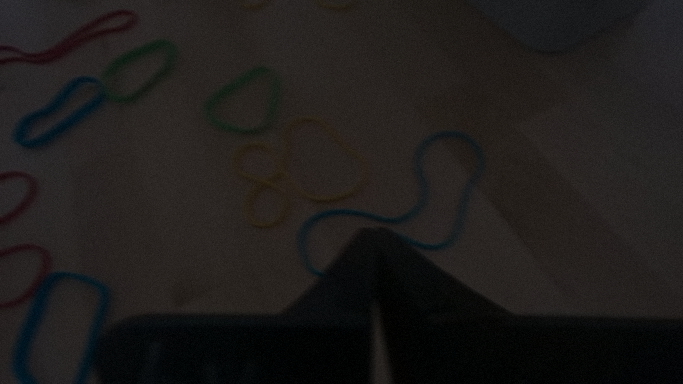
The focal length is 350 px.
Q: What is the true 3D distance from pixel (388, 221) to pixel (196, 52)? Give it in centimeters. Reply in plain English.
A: Straight line: 21.7 centimeters.
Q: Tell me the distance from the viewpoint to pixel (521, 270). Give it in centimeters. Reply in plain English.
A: About 18.2 centimeters from the camera.
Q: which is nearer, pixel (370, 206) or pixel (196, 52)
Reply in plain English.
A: Pixel (370, 206) is in front.
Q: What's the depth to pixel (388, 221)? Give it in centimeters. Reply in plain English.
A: That's 20.2 centimeters.
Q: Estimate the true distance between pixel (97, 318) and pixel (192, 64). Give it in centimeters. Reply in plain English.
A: The distance is about 19.7 centimeters.
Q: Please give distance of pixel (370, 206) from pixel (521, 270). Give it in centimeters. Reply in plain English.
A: Best guess: 8.8 centimeters.
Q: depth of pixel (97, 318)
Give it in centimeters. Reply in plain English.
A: Looks like 18.9 centimeters.
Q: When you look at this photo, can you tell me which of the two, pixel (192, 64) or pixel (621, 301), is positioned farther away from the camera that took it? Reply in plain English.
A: That's pixel (192, 64).
